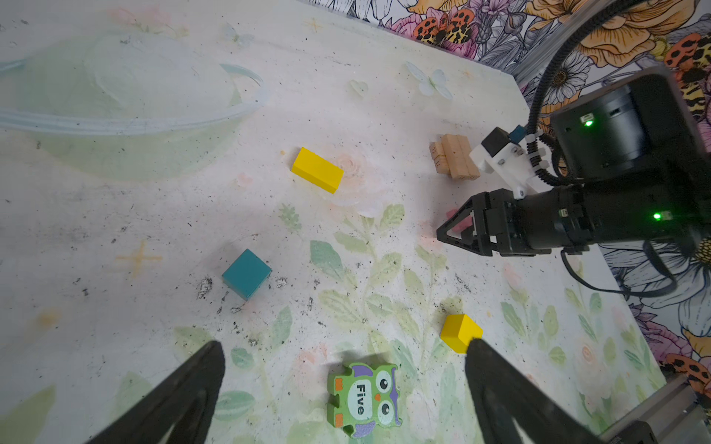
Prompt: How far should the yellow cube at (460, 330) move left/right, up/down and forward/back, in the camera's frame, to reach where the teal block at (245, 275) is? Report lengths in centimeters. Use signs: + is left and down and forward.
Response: (+22.1, -7.6, -6.7)

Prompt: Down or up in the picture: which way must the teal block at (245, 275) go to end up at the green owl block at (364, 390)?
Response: down

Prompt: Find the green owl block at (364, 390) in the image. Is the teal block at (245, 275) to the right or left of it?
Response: left

